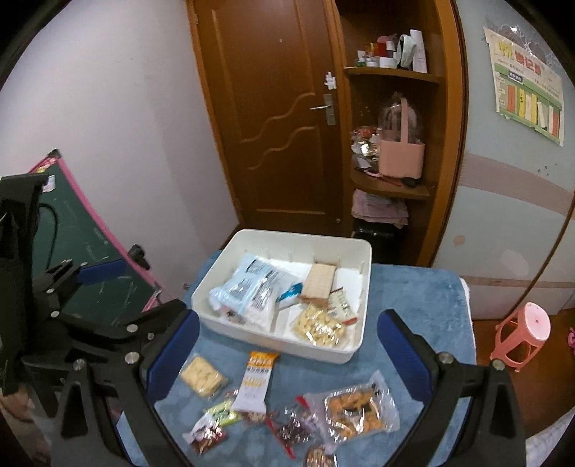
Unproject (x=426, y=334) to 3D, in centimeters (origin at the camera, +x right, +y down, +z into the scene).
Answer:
(26.4, 16.5, 33.4)

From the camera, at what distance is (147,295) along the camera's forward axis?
66.2 cm

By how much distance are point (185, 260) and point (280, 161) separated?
0.866 meters

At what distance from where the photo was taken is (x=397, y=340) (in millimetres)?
83

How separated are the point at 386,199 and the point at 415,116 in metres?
0.492

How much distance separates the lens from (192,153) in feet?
3.817

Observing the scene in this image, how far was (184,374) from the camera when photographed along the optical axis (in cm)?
31.9

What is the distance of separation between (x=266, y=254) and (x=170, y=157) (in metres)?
0.910

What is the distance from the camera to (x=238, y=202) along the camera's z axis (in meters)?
1.677

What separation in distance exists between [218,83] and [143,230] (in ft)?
3.309

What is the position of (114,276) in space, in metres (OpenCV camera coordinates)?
(-0.171, 0.028, 0.166)

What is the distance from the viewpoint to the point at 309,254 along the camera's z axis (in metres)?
0.503

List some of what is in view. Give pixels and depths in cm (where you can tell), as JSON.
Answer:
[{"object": "white bin", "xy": [356, 266], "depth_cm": 47.6}, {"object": "green chalkboard", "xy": [90, 244]}, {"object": "cracker pack", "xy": [201, 377], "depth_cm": 31.5}, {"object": "wafer pack", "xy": [320, 282], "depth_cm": 44.5}, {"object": "pink stool", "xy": [525, 334]}, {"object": "orange oat bar", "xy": [257, 381], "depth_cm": 29.8}]

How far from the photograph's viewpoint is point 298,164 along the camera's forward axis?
1324 mm

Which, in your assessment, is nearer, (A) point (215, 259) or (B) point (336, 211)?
(A) point (215, 259)

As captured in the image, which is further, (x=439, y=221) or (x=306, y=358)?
(x=439, y=221)

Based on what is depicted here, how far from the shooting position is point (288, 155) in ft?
4.260

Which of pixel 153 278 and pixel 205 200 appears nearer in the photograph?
pixel 153 278
